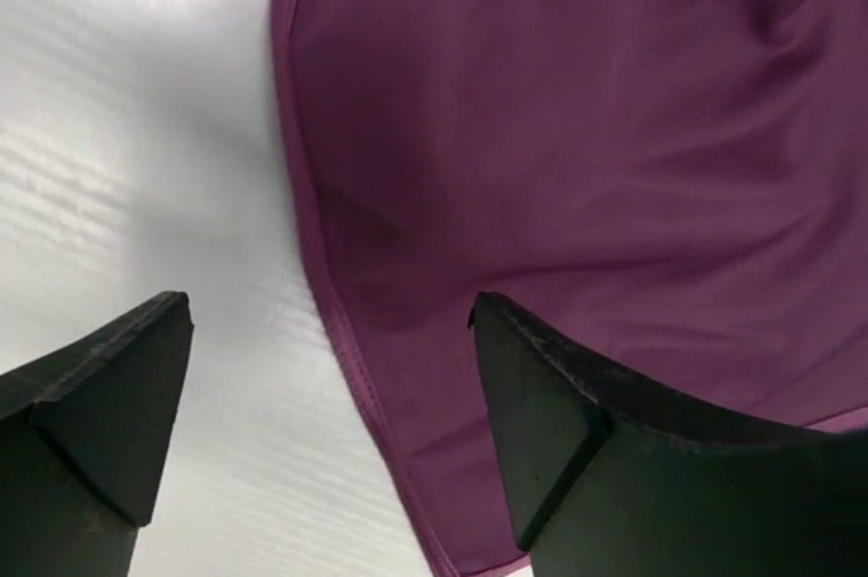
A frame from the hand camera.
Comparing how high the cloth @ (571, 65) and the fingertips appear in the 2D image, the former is higher.
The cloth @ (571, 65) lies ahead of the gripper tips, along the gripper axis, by 8 cm.
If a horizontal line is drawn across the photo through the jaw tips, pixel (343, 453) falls below it.
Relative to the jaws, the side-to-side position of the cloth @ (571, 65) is 7 cm to the right.
